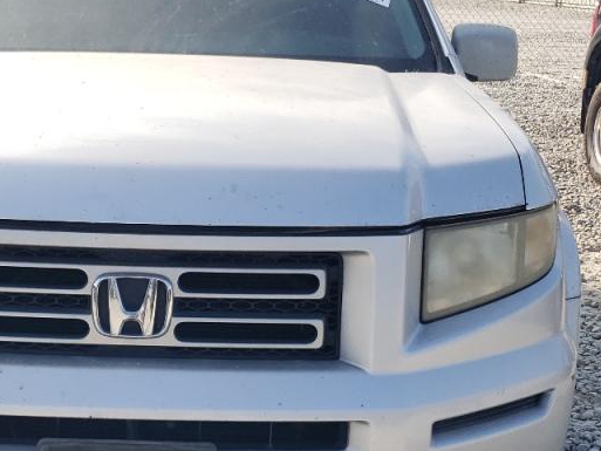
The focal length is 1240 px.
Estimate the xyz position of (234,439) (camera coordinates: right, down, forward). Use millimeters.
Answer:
(-125, 408, 2346)

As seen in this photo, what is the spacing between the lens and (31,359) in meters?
2.30

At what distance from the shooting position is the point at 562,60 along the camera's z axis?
16.8 m

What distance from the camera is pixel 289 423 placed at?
7.69 ft

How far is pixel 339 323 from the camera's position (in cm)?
242

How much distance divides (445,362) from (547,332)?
1.03ft

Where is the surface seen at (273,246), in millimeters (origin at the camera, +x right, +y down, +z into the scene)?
(-52, 40, 2340)

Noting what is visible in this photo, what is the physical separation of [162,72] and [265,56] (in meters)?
0.47

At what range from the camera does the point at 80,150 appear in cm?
239

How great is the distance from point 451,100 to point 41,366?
1351mm

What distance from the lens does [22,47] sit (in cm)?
337

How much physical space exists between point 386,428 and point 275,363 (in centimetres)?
24

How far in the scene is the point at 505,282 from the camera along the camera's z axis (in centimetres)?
262

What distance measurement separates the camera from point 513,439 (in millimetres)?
2550

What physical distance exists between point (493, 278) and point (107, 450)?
89 centimetres

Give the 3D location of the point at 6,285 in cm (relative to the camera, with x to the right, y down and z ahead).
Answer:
(-56, 11, 231)

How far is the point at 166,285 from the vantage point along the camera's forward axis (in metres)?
2.33

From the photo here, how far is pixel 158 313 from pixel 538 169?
945 mm
